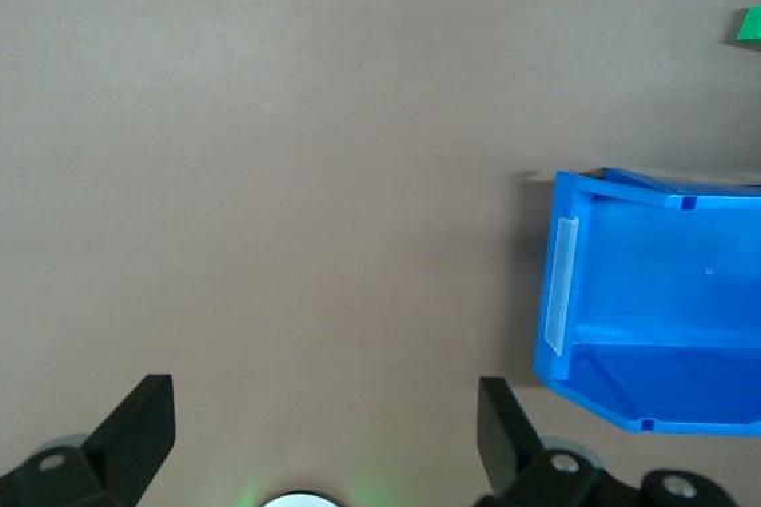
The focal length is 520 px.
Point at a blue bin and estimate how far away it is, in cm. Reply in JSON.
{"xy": [658, 336], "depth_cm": 63.1}
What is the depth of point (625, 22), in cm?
55.1
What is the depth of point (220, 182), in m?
0.608
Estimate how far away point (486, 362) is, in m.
0.650
